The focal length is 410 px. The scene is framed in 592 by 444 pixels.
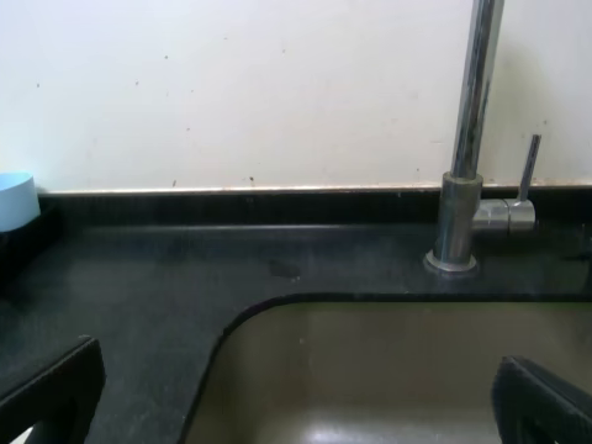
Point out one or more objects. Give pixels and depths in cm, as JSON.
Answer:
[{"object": "tap", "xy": [470, 136], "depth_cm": 37.5}]

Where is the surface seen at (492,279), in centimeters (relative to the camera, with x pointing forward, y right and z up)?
(41.0, 20.1, -5.9)

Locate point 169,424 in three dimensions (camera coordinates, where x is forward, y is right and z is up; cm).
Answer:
(27.7, -8.7, -14.0)

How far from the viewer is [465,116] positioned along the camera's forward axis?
370mm

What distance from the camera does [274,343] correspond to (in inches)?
15.49

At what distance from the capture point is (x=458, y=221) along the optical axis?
0.40m

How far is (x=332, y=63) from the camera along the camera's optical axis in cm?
45.2

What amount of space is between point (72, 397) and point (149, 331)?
0.981ft

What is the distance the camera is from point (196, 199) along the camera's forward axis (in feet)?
1.69

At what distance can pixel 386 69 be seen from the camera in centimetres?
45.2

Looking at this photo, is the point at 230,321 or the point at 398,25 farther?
the point at 398,25

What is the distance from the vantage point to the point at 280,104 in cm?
47.4

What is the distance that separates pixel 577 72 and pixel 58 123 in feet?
2.01

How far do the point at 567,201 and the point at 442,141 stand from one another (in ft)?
0.60

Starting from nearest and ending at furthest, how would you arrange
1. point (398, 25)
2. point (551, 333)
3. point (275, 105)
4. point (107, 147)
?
point (551, 333) → point (398, 25) → point (275, 105) → point (107, 147)

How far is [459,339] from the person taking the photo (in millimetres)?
406

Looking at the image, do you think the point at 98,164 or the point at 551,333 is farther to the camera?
the point at 98,164

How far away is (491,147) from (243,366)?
1.264 ft
